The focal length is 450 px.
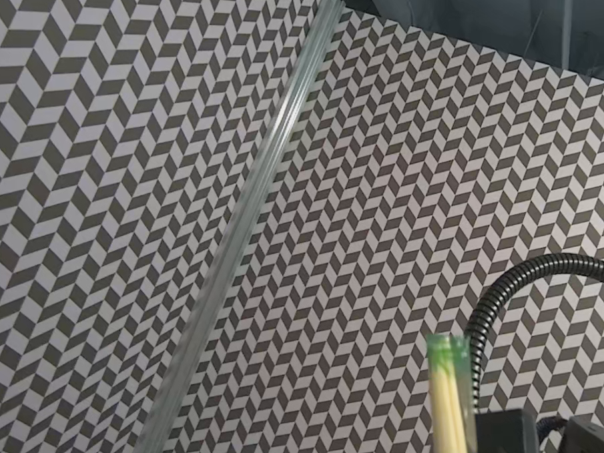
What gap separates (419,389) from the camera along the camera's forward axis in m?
0.660

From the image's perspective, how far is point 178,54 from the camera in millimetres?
667

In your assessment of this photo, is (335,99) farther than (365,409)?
Yes

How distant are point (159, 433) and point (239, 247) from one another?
31.8cm

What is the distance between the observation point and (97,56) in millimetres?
594

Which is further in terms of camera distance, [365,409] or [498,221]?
[365,409]

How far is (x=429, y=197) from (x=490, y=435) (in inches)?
24.38

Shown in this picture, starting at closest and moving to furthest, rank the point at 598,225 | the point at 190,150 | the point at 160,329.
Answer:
the point at 598,225 < the point at 190,150 < the point at 160,329

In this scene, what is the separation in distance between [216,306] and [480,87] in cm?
57.1

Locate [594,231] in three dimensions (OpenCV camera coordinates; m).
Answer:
(0.425, 0.007, 0.567)

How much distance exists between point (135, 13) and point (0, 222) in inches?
10.29

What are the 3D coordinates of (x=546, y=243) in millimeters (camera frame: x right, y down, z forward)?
(362, 25, 597)

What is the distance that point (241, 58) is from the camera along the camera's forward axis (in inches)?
29.37

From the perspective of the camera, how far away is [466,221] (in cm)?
66.1

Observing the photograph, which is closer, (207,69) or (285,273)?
(207,69)

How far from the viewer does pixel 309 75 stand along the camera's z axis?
2.707ft

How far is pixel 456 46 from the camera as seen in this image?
27.92 inches

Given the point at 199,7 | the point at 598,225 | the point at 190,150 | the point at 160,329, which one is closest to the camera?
the point at 598,225

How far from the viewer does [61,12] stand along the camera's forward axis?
0.552 m

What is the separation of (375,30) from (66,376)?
0.677 meters

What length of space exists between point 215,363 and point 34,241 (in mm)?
335

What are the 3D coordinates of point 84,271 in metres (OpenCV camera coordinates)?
(-0.265, 0.056, 0.688)

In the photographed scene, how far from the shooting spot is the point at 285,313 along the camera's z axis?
0.790 meters
